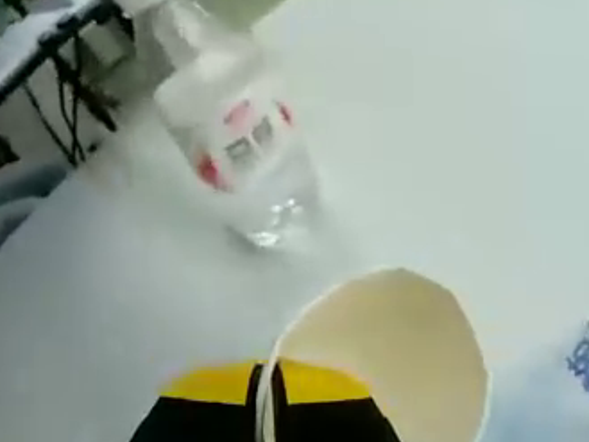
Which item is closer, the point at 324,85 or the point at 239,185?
the point at 239,185

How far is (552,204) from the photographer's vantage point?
0.637 feet

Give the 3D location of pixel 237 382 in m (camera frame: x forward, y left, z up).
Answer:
(0.095, 0.014, -0.043)

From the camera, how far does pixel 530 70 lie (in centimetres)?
25.9

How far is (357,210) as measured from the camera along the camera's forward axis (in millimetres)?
238

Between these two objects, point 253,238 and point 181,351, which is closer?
point 181,351

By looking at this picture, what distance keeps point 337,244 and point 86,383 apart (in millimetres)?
192

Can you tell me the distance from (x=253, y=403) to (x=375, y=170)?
0.19m

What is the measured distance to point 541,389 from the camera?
0.436 feet

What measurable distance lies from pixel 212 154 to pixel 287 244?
93 millimetres

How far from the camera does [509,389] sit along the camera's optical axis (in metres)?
0.14

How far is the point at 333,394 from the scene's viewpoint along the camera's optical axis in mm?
90

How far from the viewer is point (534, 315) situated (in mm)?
165

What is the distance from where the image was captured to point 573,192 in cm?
19.3

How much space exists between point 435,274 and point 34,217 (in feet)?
1.29

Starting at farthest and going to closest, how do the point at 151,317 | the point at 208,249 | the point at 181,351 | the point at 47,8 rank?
the point at 47,8 → the point at 208,249 → the point at 151,317 → the point at 181,351

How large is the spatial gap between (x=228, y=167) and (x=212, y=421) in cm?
11.7

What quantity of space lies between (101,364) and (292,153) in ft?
0.62

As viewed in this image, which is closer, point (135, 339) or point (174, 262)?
point (135, 339)

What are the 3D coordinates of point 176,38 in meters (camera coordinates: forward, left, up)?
(0.130, 0.045, 0.070)

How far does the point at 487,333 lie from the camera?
0.17m

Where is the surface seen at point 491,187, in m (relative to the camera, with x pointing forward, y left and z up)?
(0.216, -0.124, 0.018)

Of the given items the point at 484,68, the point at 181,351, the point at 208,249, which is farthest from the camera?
the point at 484,68
